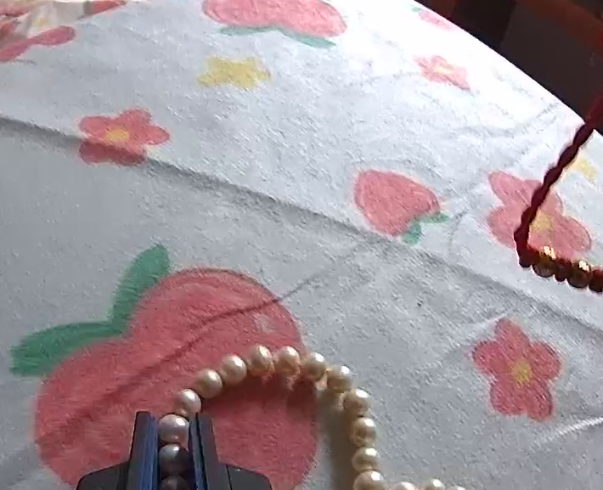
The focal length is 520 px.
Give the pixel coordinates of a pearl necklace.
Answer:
(332, 392)

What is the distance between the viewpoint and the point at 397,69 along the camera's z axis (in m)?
0.257

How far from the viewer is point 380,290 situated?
16.6 centimetres

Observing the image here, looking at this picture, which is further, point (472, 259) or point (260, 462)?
point (472, 259)

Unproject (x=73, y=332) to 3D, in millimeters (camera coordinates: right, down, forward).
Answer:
(-63, 24, 135)

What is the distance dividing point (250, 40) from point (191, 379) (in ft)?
0.592

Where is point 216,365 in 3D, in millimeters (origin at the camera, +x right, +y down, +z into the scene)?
(-23, 33, 138)

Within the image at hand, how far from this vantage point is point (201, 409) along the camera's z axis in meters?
0.130

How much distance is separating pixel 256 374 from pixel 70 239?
7.4 cm

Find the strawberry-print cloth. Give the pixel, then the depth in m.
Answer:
(345, 163), 0.201 m

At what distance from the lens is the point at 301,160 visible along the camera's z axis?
7.77 inches

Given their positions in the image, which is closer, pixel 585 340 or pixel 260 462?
pixel 260 462

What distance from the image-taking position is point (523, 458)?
0.458 feet

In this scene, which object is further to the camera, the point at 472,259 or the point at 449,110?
the point at 449,110

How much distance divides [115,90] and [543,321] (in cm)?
19.2

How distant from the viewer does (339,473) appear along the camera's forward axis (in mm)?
127

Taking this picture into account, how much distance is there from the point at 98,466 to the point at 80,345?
3.6 centimetres

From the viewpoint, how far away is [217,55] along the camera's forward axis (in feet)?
0.772

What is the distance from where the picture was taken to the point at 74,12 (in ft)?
2.149
